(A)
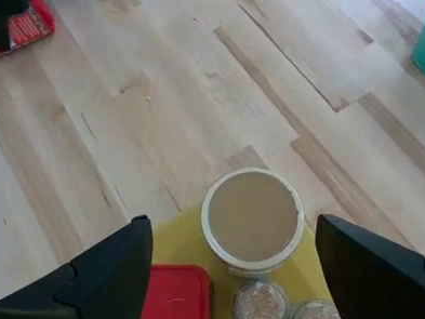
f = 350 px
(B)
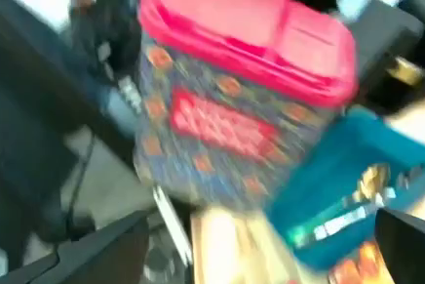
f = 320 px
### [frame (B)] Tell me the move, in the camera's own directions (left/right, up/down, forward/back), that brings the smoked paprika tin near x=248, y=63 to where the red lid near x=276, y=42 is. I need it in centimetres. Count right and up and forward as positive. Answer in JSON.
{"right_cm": 0.8, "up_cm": 0.6, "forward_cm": 0.1}

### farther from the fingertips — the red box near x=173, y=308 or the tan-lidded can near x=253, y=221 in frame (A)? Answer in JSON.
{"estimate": "red box"}

